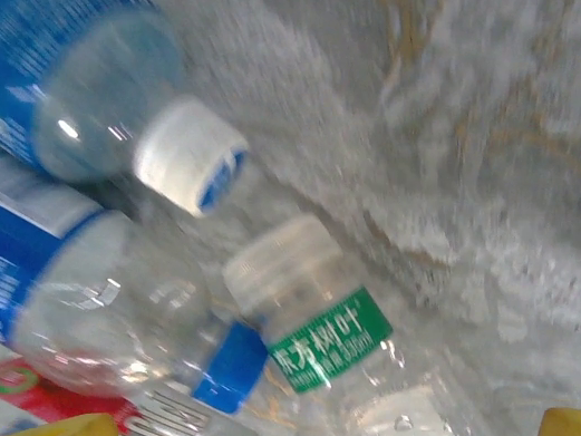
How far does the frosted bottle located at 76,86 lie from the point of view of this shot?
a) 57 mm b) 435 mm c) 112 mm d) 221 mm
c)

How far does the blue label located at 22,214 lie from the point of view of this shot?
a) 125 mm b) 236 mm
a)

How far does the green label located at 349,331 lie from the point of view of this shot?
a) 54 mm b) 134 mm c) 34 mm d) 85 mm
b)

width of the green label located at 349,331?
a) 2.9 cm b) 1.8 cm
b)

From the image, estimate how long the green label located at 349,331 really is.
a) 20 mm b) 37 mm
b)

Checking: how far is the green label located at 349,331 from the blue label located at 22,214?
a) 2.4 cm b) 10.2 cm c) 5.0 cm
b)

